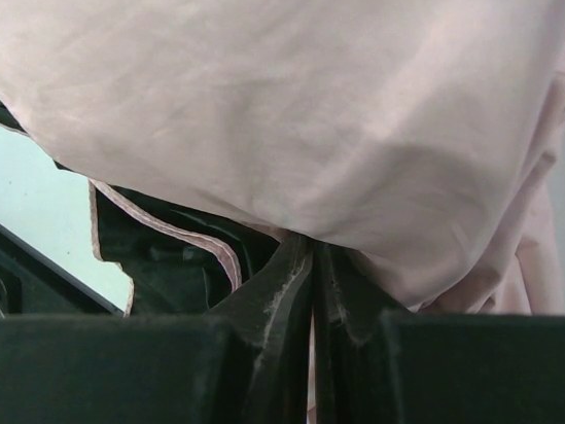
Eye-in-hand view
> Is the fingertip distance to the fabric seen at (320, 93) shorter than 5 cm? True or false?
false
